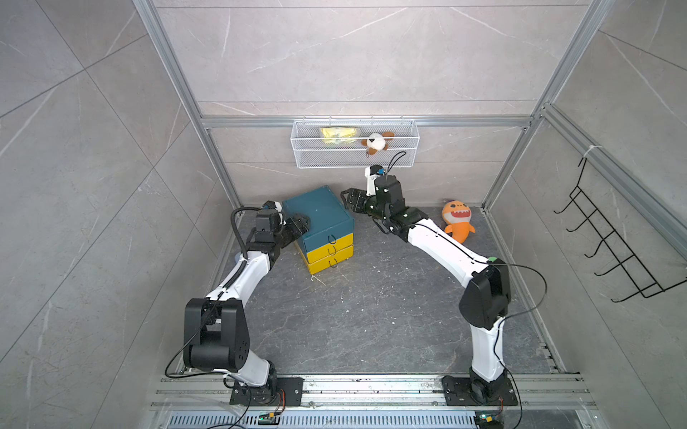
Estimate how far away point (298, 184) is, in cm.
117.6
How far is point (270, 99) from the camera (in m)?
0.891
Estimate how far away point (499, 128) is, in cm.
97.9
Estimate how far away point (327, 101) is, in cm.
89.5
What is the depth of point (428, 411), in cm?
72.4
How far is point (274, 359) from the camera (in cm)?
81.7
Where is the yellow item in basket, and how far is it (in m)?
(330, 135), 0.855 m
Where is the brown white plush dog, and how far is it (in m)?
(375, 142), 0.873 m
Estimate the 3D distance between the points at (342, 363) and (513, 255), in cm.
83.8
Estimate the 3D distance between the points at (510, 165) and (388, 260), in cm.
63.5
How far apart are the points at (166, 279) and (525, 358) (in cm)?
113.7
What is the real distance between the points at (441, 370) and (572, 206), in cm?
64.4
